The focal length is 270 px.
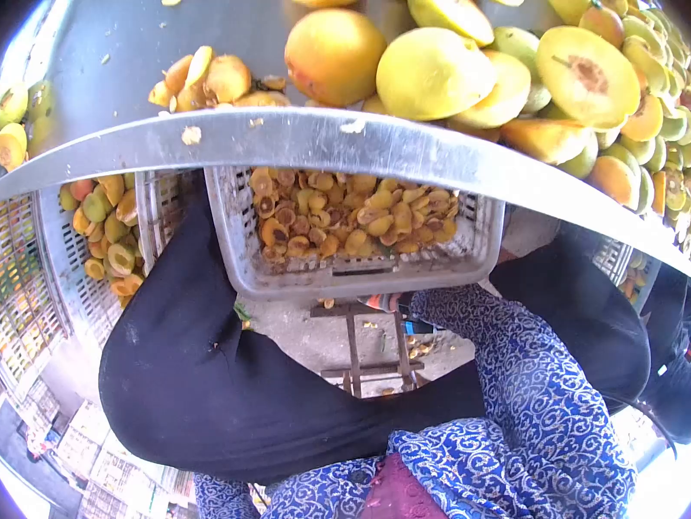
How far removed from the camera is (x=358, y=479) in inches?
6.79

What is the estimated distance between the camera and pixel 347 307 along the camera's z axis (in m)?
0.65

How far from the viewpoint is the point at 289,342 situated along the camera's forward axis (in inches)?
27.86

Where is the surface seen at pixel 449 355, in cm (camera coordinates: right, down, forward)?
(32.3, 29.5, 74.4)

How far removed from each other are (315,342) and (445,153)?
681mm

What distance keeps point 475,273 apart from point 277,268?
280 millimetres

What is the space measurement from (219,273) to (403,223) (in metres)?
0.26

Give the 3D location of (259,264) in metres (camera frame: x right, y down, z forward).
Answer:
(-0.127, 0.007, 0.381)

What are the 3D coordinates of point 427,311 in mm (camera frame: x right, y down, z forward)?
(128, 81, 399)

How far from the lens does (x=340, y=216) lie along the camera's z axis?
0.38 meters

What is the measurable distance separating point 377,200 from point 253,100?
0.836 ft

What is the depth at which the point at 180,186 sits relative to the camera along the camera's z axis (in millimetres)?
382

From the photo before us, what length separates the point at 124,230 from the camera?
0.34 meters

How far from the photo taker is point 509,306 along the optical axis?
11.34 inches

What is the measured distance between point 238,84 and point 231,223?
212mm

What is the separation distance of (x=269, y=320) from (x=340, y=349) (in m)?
0.21

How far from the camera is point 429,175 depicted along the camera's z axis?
0.355 ft

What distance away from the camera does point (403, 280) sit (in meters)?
0.33
